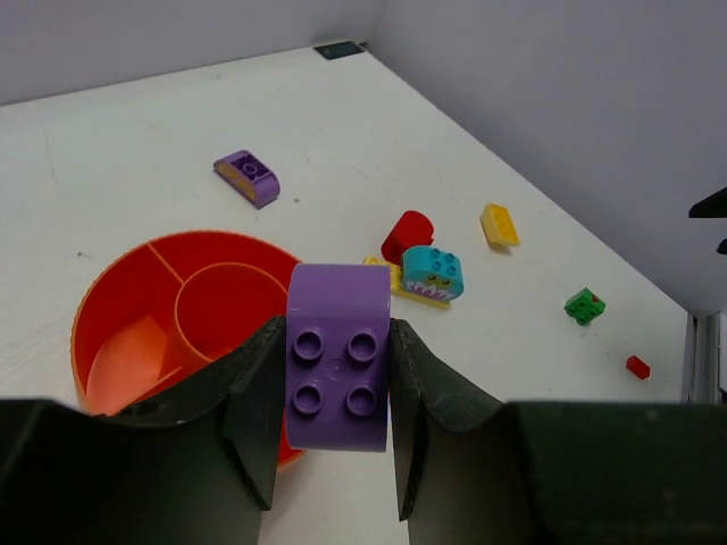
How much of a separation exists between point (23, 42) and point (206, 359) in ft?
1.145

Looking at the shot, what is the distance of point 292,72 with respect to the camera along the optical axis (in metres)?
0.618

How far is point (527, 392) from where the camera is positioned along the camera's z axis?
17.43 inches

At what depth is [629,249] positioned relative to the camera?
72.8 centimetres

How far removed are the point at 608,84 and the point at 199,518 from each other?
0.763 metres

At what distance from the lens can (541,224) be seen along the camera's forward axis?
0.651 m

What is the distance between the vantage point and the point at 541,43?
0.662m

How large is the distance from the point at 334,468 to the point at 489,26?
2.242 feet

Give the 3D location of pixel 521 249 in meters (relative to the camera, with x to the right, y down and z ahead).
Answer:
(0.221, -0.037, 0.589)

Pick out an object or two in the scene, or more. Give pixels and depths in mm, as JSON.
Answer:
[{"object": "purple four-stud lego", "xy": [337, 358], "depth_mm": 136}]

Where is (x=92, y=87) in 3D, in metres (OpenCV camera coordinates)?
(-0.265, -0.191, 0.445)

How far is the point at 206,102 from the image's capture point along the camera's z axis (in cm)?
50.2

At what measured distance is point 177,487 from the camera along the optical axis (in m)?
0.059

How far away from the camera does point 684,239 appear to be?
0.679 metres

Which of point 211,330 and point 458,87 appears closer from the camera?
point 211,330

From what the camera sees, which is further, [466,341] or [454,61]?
[454,61]

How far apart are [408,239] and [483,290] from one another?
0.118 m

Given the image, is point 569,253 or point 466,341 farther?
point 569,253
